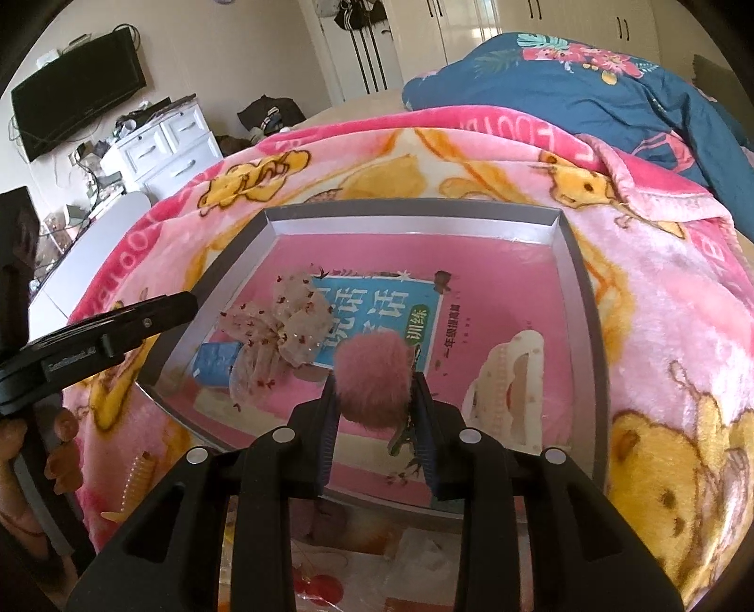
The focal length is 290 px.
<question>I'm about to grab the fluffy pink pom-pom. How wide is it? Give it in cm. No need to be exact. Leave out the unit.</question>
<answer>3</answer>
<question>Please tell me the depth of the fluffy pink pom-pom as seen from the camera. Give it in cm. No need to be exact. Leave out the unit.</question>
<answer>10</answer>
